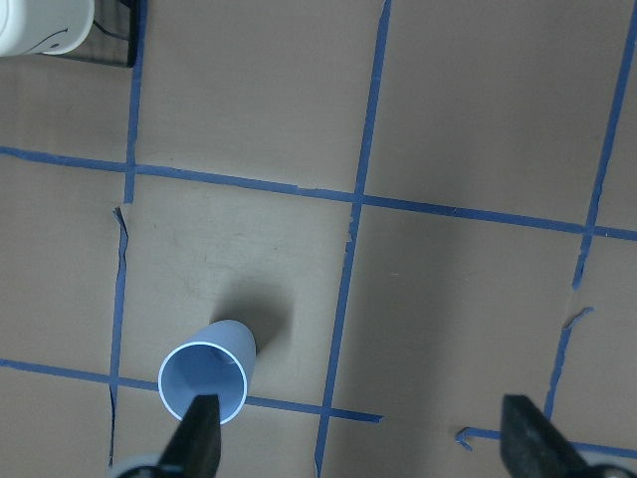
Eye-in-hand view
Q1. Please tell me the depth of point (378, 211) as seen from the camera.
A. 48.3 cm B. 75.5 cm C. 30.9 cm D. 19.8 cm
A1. A

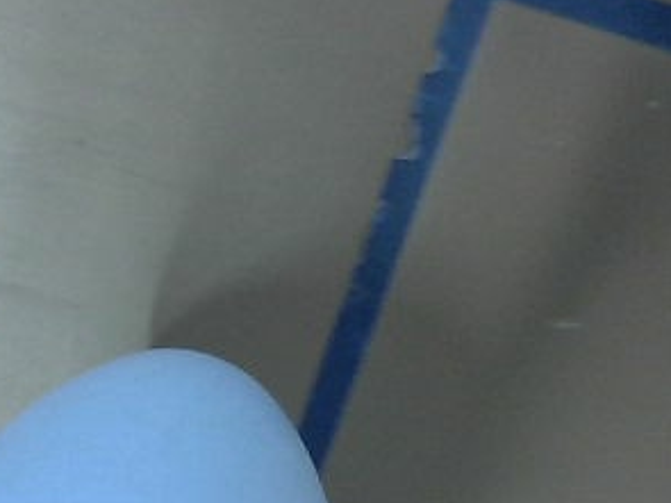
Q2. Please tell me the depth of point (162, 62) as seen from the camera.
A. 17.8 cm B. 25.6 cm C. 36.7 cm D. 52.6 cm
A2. B

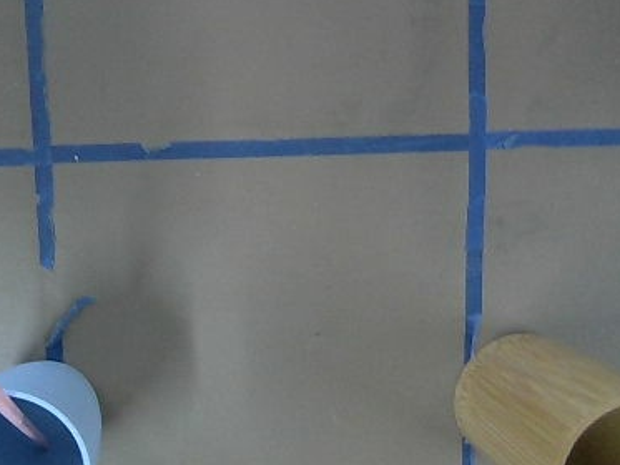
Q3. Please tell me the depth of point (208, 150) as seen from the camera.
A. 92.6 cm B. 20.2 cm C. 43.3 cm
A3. C

